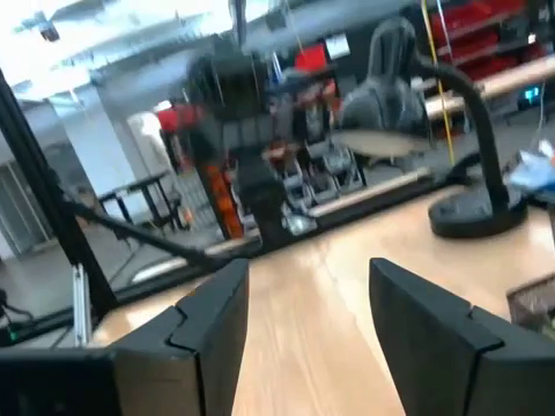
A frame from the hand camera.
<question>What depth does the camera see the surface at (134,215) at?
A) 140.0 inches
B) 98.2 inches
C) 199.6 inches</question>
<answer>C</answer>
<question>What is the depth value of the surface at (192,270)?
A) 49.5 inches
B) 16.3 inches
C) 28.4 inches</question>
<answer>C</answer>
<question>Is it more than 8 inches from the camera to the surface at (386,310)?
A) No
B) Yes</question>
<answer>A</answer>
